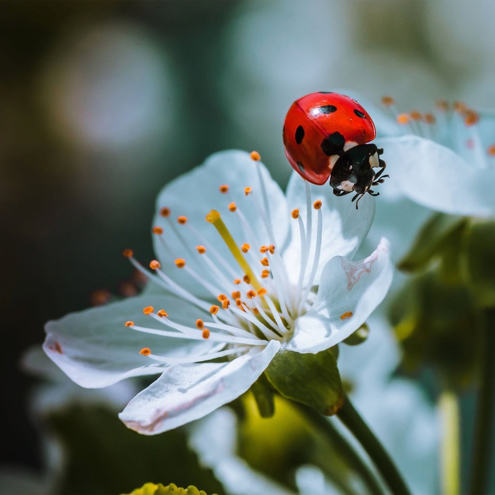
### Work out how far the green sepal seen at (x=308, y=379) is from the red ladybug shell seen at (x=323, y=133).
0.6 in

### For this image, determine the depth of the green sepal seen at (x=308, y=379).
2.4 in

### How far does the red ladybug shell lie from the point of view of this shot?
2.6 in

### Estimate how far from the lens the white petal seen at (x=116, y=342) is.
2.7 in

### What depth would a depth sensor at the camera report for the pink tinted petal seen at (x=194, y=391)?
2.3 in

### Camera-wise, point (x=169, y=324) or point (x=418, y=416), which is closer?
Point (x=169, y=324)

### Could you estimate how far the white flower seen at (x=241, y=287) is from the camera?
2.8 in

